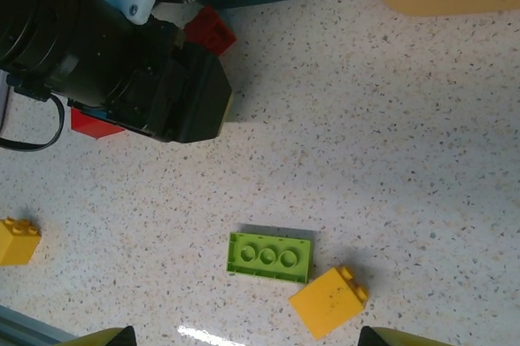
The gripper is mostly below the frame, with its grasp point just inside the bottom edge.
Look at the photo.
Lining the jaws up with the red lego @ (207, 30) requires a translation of 3 centimeters to the left and 8 centimeters up.
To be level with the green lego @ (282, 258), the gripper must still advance 15 centimeters.
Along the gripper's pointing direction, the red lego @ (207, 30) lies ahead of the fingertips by 24 centimeters.
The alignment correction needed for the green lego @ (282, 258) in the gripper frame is 3 centimeters to the right and 7 centimeters down.
